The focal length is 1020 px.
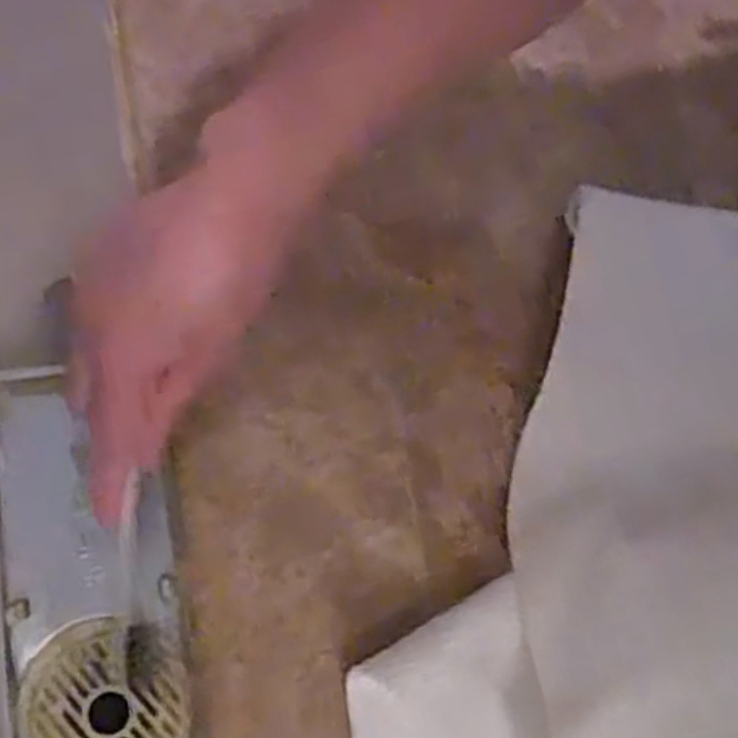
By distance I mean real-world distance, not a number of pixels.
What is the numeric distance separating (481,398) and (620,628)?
123 millimetres

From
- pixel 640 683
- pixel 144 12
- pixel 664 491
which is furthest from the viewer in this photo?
pixel 144 12

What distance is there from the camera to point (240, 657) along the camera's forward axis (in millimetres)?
414

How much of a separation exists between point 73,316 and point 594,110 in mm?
271

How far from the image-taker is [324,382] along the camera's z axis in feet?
1.502

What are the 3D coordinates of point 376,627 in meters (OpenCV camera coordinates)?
(0.003, 0.106, 0.423)

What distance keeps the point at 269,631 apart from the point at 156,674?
5.9 cm

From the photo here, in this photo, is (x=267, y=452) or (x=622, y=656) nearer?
(x=622, y=656)

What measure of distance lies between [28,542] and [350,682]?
154mm

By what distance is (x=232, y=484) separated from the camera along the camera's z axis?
43.8cm

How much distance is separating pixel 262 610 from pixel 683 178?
0.288m

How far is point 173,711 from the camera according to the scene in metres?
0.432

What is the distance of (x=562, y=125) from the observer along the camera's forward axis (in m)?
0.506

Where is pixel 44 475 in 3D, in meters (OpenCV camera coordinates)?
(-0.146, 0.048, 0.452)

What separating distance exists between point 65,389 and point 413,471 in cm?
16.2

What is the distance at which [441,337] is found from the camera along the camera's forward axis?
469 millimetres

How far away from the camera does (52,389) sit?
18.07 inches

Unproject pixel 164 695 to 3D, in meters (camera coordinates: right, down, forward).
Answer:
(-0.088, 0.140, 0.434)

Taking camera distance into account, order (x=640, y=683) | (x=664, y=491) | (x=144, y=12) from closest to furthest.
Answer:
(x=640, y=683) < (x=664, y=491) < (x=144, y=12)

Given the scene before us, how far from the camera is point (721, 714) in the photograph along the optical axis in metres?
0.391

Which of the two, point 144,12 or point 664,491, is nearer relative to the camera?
point 664,491

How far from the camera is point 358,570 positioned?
17.00 inches
